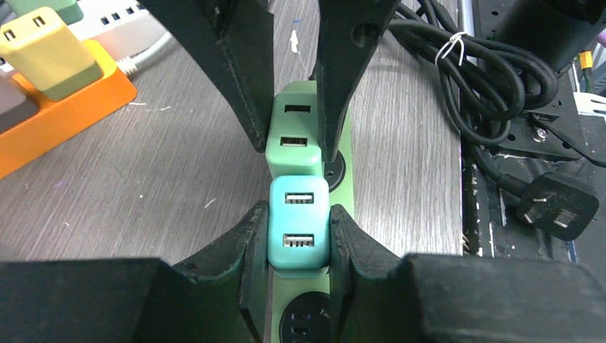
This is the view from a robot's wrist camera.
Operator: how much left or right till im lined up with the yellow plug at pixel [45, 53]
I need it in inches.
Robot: To line the gripper up with the yellow plug at pixel [45, 53], it needs to move 6.2 inches to the left.
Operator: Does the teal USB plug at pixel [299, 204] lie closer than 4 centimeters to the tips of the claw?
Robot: yes
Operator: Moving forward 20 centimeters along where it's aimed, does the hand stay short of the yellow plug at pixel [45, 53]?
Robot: no
